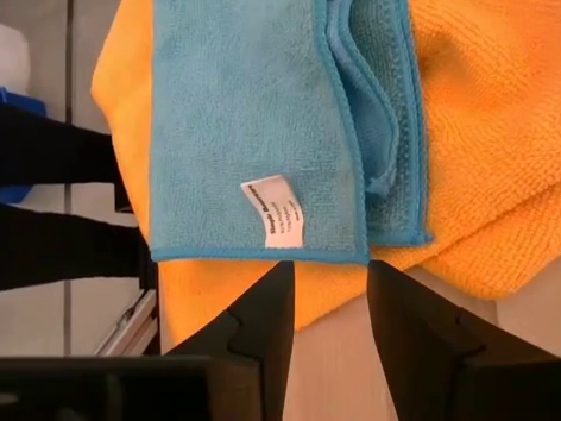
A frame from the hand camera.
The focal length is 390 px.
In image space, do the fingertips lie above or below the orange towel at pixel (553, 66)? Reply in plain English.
The fingertips appear below the orange towel at pixel (553, 66) in the picture.
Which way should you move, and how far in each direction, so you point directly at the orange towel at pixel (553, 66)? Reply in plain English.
Needs 0.069 metres to the right and 0.056 metres up to point at the orange towel.
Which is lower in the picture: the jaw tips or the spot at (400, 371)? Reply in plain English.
The spot at (400, 371) is lower in the picture.
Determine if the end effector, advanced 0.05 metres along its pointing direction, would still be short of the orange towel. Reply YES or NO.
NO
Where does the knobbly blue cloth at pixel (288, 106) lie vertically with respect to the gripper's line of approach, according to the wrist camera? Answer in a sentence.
It's 0.039 metres up.
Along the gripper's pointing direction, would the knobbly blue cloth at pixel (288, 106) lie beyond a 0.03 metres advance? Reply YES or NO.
YES
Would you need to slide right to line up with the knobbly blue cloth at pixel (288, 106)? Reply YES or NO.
NO
